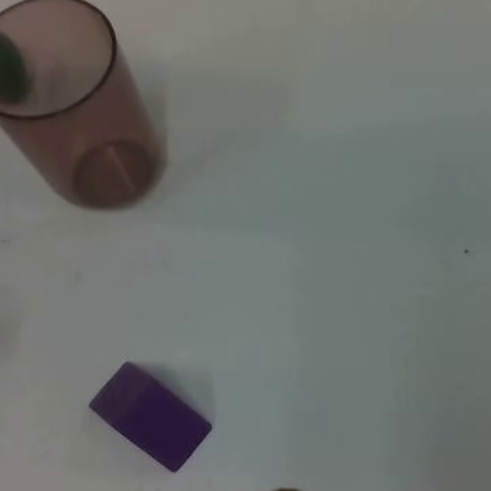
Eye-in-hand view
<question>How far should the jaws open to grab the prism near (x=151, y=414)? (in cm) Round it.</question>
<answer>3 cm</answer>
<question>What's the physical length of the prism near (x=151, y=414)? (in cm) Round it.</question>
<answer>6 cm</answer>
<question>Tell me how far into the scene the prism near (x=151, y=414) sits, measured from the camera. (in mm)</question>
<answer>381 mm</answer>
